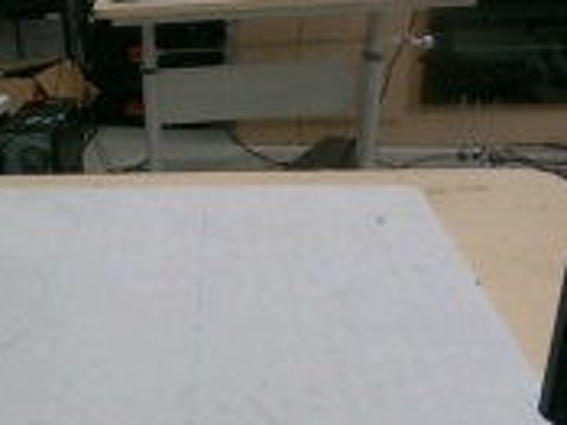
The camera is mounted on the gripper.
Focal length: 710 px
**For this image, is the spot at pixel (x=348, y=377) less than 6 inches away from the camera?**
No

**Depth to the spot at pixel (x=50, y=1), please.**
302.7 centimeters

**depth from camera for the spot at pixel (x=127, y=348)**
26.7 centimeters

